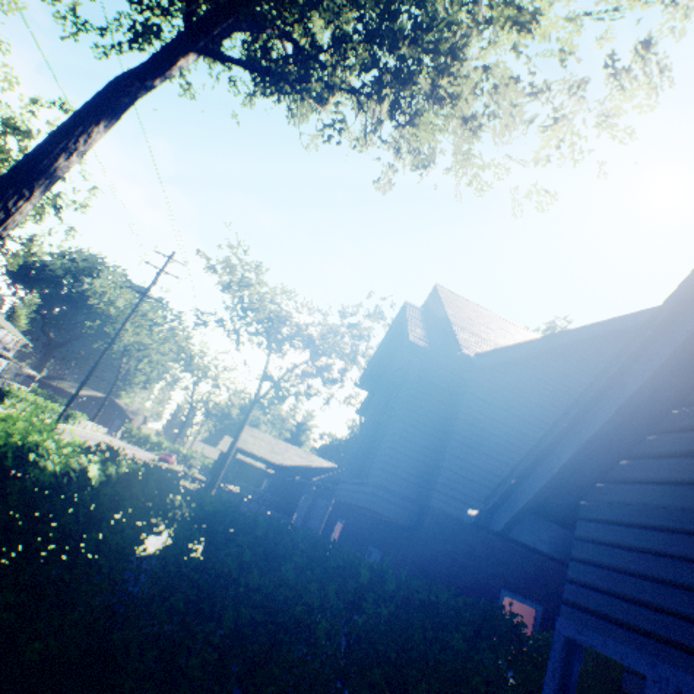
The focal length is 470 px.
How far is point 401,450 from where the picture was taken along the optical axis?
35.9 ft

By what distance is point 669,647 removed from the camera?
286cm

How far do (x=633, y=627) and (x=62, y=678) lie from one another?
19.2ft

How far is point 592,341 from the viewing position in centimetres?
1217

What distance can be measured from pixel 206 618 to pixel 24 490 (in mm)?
2553

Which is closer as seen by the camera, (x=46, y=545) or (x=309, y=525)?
(x=46, y=545)

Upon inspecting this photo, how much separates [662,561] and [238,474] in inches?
2679

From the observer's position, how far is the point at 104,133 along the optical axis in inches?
288

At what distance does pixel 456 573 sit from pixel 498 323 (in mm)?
8969

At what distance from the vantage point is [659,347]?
3.18 meters

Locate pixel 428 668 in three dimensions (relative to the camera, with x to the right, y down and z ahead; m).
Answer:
(1.07, 4.02, 6.18)

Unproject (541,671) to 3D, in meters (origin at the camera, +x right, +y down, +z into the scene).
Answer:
(2.80, 4.58, 6.81)

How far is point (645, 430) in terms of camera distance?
11.9 ft

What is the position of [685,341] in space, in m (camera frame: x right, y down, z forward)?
(2.32, -0.04, 2.99)

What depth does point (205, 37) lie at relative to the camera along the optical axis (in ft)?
25.5

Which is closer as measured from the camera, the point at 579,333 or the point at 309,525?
the point at 579,333

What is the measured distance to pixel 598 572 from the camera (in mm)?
3622

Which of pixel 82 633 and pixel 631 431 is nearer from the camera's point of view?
pixel 631 431

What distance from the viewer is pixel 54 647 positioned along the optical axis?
559 centimetres

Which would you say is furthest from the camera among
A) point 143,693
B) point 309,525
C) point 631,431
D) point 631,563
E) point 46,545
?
point 309,525

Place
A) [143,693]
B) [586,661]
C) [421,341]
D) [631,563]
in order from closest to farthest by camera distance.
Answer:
[631,563] → [143,693] → [586,661] → [421,341]

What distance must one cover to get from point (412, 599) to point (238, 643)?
223cm

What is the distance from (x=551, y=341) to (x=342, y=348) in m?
23.8
